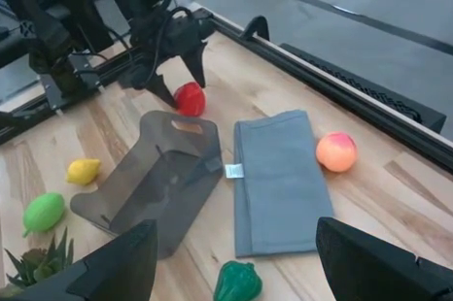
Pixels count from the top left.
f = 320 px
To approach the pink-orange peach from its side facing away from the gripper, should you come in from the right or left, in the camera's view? right
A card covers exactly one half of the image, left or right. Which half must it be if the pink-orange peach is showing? left
